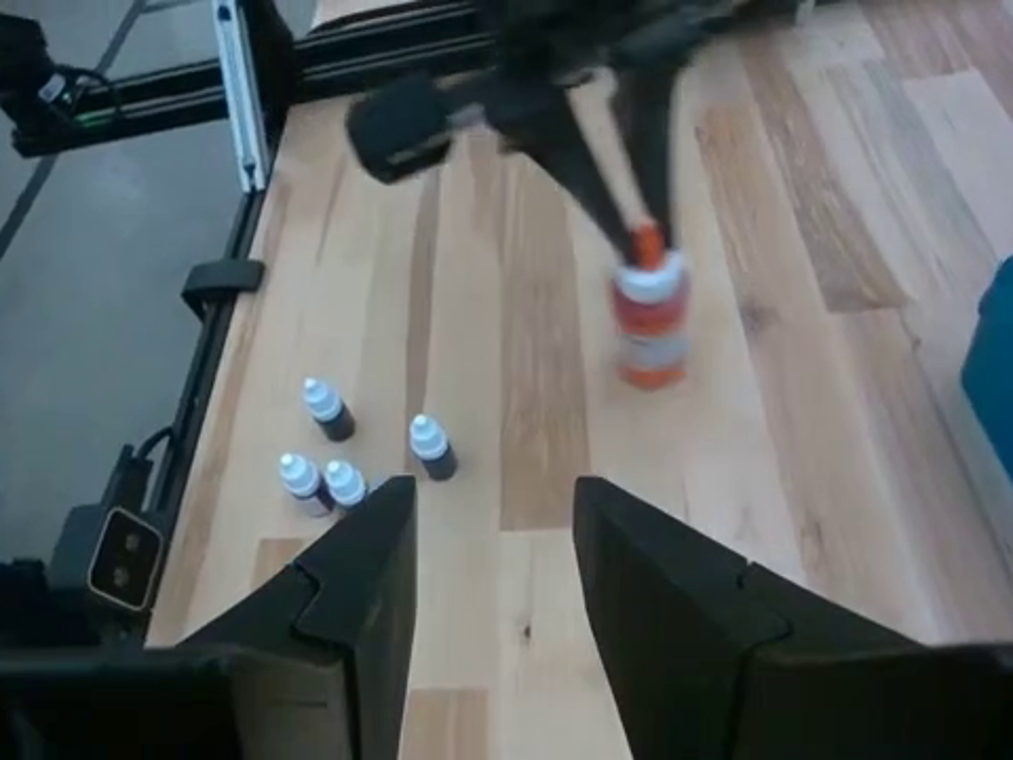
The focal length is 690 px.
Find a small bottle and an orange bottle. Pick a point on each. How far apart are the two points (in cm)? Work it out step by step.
Small bottle: at (328, 408), depth ≈ 37.0 cm
Orange bottle: at (651, 286), depth ≈ 28.6 cm
Difference across the image ≈ 15.7 cm
Depth difference = 37.0 − 28.6 = 8.4 cm
Distance = √(difference across the image² + depth difference²) = √(15.7² + 8.4²) = 17.8 cm
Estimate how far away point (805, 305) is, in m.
0.370
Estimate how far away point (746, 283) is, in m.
0.387
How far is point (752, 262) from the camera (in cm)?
39.4
